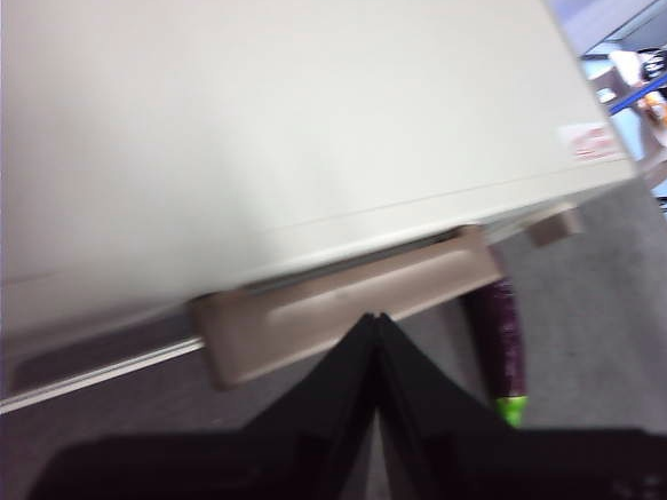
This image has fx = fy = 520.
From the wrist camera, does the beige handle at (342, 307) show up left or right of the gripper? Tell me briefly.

Measured against the claw, the beige handle at (342, 307) lies left.

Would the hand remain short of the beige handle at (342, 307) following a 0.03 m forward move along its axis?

yes

